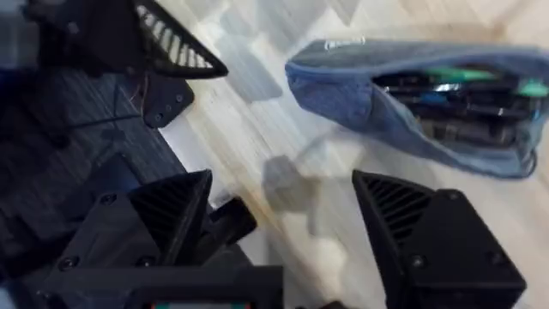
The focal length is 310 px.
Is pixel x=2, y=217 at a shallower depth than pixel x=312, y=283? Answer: No
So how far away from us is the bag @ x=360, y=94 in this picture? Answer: 0.26 m
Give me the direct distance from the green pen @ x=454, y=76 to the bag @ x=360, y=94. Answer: 0.09 m
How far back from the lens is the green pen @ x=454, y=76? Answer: 0.27 m
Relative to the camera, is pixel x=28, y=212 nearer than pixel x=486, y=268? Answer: No
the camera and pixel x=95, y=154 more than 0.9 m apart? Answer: Yes
